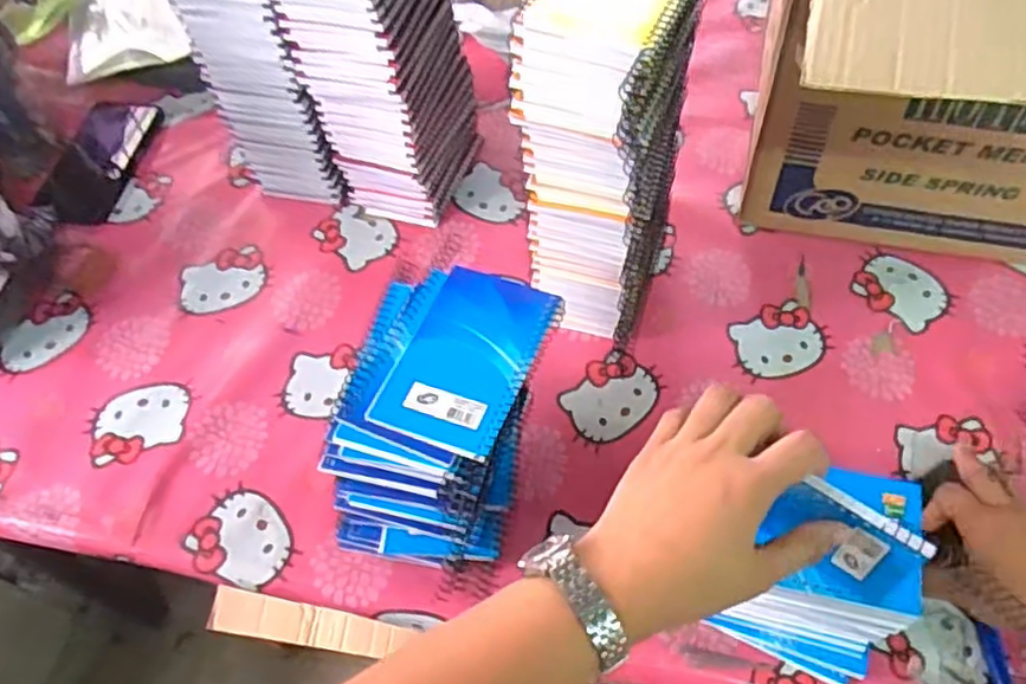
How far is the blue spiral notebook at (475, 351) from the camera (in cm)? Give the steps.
Endpoints: (503, 277), (426, 444)
Actual span ≈ 12.0 cm
Span in the image = sqrt((503 - 426)^2 + (444 - 277)^2) = 184 px
Focal length ≈ 770 px
Depth = focal length * actual span / span in the image = 770 * 12.0 / 184 = 50.2 cm
